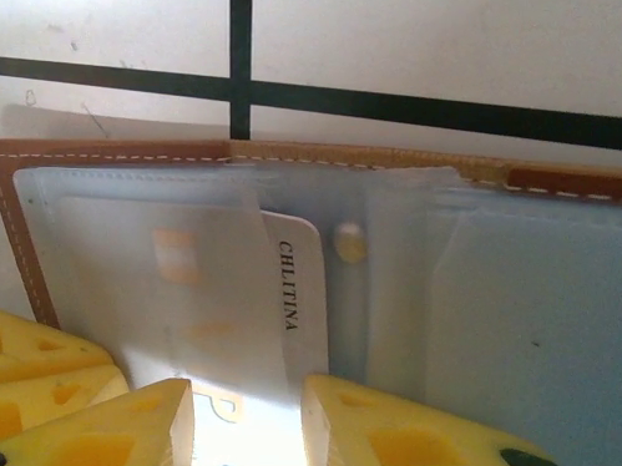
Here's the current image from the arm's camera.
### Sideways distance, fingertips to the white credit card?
0.8 centimeters right

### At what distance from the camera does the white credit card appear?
8.1 centimeters

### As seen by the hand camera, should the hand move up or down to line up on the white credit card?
up

